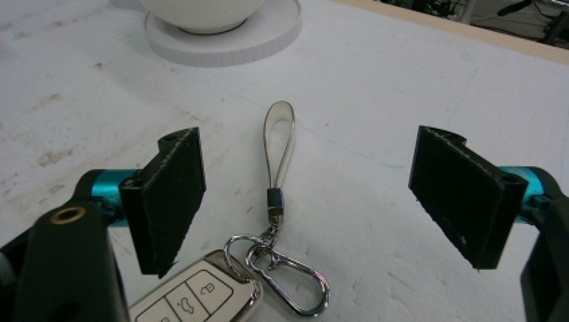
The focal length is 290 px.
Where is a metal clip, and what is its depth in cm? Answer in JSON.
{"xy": [279, 259], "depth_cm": 14.8}
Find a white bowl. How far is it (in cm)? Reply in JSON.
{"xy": [200, 16], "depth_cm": 25.0}
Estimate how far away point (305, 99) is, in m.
0.235
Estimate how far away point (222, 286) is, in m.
0.127
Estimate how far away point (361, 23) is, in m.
0.318
